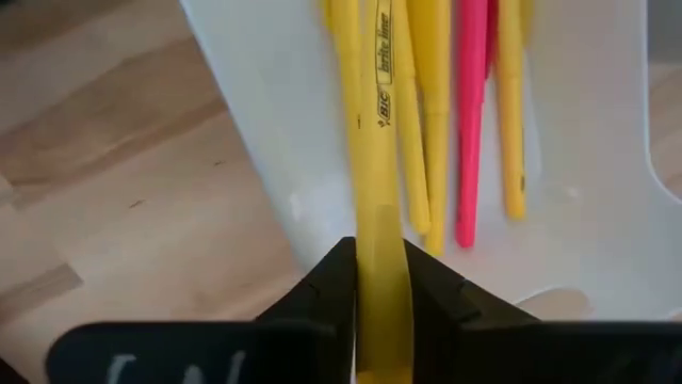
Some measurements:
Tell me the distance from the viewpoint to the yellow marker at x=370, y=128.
I'd estimate 8.9 cm.

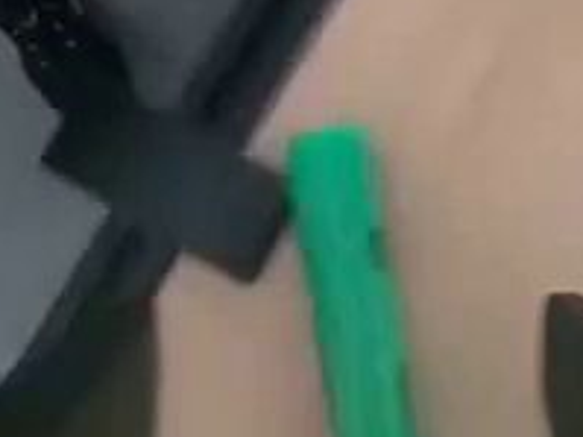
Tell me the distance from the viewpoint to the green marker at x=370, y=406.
I'd estimate 18.5 cm.

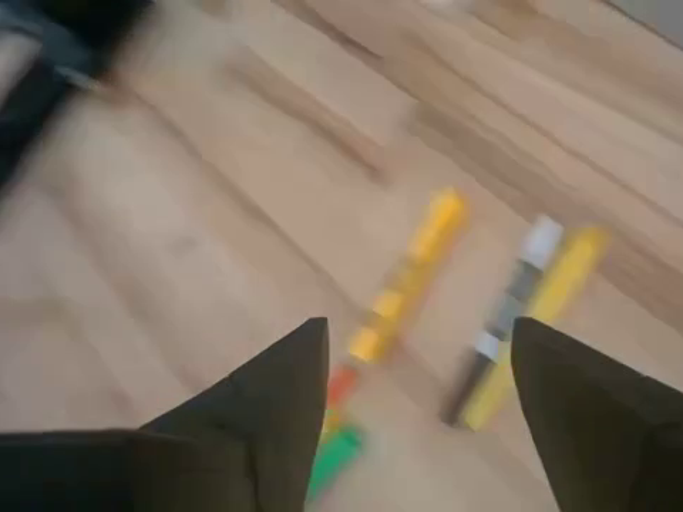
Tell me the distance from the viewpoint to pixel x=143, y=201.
I'd estimate 41.6 cm.

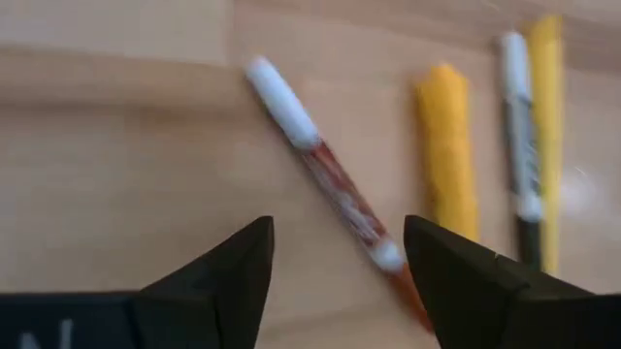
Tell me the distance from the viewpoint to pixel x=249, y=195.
I'd estimate 11.2 cm.

